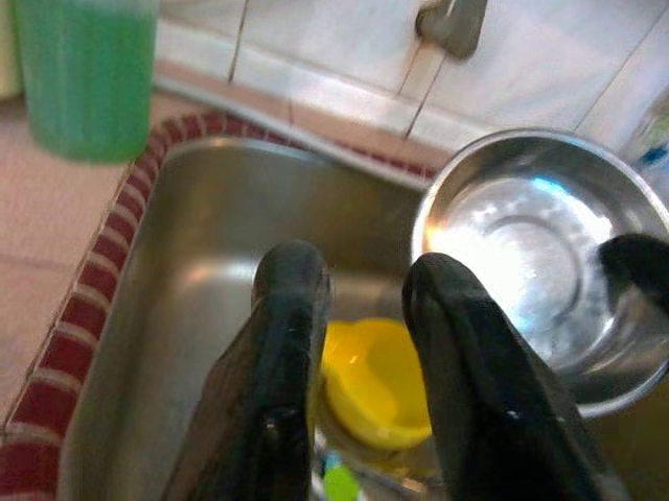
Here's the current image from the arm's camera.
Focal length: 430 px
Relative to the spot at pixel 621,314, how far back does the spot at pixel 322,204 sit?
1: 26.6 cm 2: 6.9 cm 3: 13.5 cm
3
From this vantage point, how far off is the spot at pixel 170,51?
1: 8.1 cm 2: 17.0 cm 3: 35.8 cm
3
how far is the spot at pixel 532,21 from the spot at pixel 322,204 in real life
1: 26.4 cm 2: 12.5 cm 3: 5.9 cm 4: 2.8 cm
1
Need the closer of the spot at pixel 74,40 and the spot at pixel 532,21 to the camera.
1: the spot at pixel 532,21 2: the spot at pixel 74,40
2
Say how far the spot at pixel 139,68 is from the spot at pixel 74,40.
3.2 cm
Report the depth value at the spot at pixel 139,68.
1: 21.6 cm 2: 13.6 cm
1
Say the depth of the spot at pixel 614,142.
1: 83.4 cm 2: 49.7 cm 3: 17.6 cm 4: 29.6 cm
2
